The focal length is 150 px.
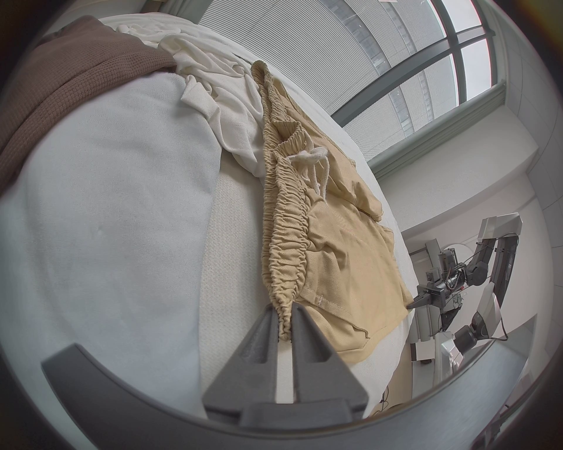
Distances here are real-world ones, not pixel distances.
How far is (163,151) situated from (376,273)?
335 mm

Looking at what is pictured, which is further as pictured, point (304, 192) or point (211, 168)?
point (304, 192)

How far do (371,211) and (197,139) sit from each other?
0.34 metres

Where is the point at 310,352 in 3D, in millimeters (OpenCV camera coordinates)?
(12, 53, 52)

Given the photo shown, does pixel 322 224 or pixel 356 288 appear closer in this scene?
pixel 322 224

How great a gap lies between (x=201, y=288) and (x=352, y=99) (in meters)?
1.68

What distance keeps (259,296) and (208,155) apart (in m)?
0.11

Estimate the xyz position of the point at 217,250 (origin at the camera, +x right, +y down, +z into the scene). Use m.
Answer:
(-0.040, 0.015, 0.091)

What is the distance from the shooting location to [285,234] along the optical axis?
0.322 feet

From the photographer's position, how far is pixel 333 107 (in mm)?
1129

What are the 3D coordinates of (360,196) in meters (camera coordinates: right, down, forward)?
(0.163, -0.060, 0.287)

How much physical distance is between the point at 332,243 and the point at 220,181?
0.335 feet

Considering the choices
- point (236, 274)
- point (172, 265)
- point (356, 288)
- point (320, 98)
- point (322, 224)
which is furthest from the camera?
point (320, 98)

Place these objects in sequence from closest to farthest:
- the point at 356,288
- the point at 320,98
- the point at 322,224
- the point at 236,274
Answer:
the point at 236,274 < the point at 322,224 < the point at 356,288 < the point at 320,98

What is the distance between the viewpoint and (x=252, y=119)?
130 millimetres

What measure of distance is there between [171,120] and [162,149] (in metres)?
0.03

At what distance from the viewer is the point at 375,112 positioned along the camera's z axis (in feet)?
3.49

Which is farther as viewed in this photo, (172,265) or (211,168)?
(211,168)

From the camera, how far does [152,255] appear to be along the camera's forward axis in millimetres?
57

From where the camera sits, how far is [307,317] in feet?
0.23

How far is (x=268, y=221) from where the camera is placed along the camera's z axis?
107mm

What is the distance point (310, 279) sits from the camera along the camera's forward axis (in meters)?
0.10

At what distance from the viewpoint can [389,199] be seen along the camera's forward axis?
1694 mm
